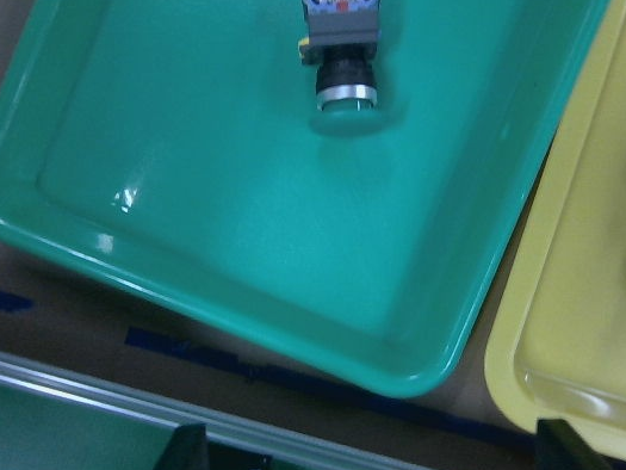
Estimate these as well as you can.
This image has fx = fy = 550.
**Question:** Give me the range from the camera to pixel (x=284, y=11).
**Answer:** I'd estimate 28.4 cm.

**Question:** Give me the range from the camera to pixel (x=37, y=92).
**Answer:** I'd estimate 27.0 cm.

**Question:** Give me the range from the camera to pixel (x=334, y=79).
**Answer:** I'd estimate 25.5 cm.

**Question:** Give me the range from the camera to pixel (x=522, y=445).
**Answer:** I'd estimate 29.6 cm.

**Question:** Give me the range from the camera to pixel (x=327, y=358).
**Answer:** I'd estimate 26.4 cm.

